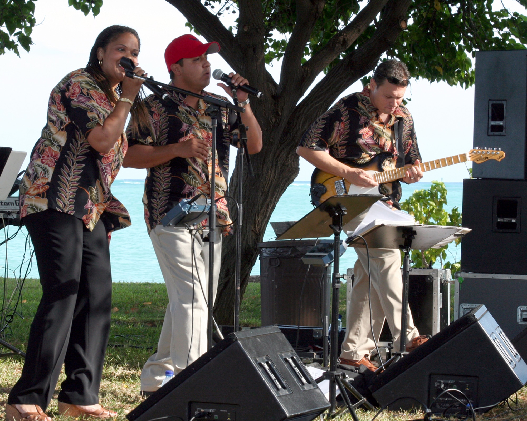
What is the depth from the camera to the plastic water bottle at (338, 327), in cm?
886.7
